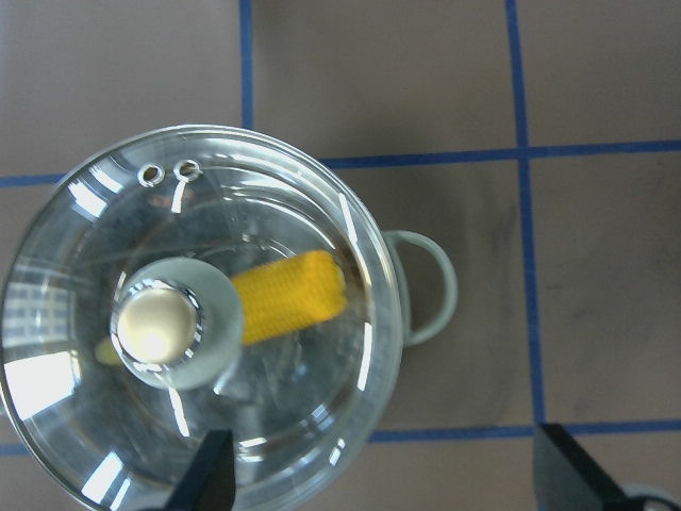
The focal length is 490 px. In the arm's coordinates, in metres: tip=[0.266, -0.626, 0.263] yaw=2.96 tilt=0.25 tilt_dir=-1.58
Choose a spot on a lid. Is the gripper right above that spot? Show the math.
Lid: at (230, 199)
Where the gripper would land: (374, 389)
Error right in the picture ≈ -0.100 m
Error up in the picture ≈ 0.129 m
Picture right, in the arm's axes = (cos(yaw), sin(yaw)) = (cos(2.96), sin(2.96)) = (-0.984, 0.181)
Picture up, in the arm's axes = (-sin(yaw), cos(yaw)) = (-0.181, -0.984)
Move = error right × picture right + error up × picture up = -0.100 × (-0.984, 0.181) + 0.129 × (-0.181, -0.984) = (0.075, -0.145) m
Target = tip + move = (0.266, -0.626) + (0.075, -0.145) = (0.341, -0.771) m
Length of the move = √(0.075² + (-0.145)²) = 0.163 m
Lined up (within 0.02 m)? 0.163 ≥ 0.02, so no
